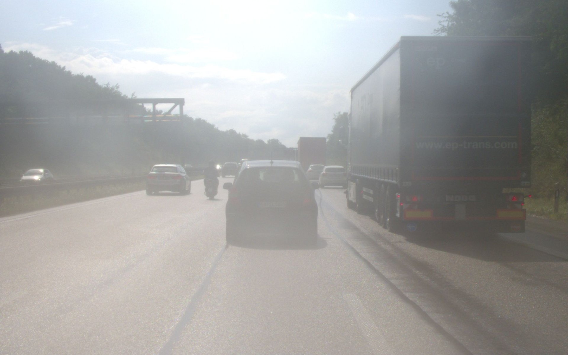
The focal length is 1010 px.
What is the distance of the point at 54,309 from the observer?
10413 mm

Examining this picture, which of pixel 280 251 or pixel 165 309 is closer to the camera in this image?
pixel 165 309

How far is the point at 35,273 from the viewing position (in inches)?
536

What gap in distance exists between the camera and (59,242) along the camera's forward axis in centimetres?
1874

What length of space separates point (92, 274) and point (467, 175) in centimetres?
846

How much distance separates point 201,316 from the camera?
9942mm

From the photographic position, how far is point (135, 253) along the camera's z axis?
54.4 feet

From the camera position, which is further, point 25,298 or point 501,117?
point 501,117

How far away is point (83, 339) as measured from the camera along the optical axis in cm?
860

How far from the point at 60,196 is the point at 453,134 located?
19.5 metres

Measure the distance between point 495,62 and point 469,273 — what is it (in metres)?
6.48

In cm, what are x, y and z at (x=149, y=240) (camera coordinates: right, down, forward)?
(-253, 127, 1940)

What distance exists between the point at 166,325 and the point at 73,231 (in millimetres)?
12572

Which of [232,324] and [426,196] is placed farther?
[426,196]

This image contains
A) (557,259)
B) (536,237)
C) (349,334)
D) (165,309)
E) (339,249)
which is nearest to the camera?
(349,334)

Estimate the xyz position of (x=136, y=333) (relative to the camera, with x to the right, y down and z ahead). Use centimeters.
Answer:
(-129, 140, 897)

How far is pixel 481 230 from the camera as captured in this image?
19397 millimetres

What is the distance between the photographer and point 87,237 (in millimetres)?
19911

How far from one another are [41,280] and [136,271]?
1.74m

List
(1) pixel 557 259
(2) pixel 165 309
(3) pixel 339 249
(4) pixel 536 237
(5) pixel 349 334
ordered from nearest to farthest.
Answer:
(5) pixel 349 334, (2) pixel 165 309, (1) pixel 557 259, (3) pixel 339 249, (4) pixel 536 237

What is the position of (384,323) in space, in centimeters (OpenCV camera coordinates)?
(96, 140, 952)

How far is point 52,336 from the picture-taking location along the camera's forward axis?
8785 millimetres

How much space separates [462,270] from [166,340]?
688cm
